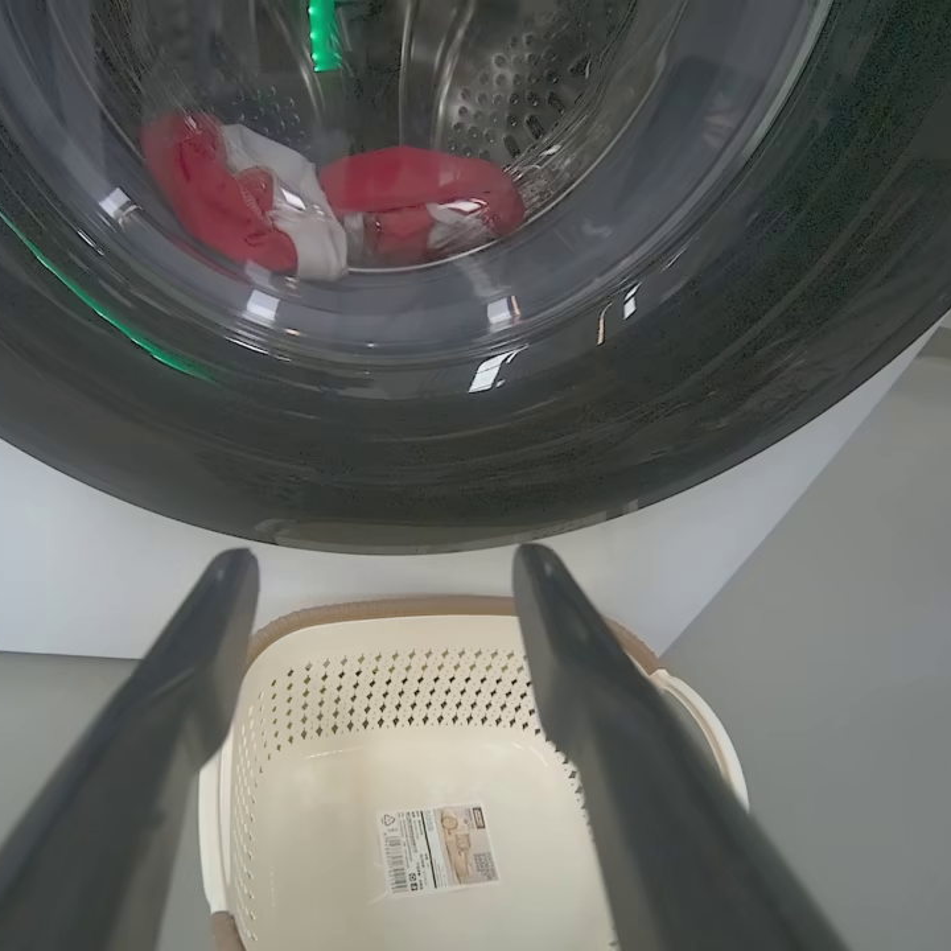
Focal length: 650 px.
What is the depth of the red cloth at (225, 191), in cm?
31.8
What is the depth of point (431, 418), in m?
0.328
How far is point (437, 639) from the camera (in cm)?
46.7
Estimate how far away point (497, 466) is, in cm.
32.9
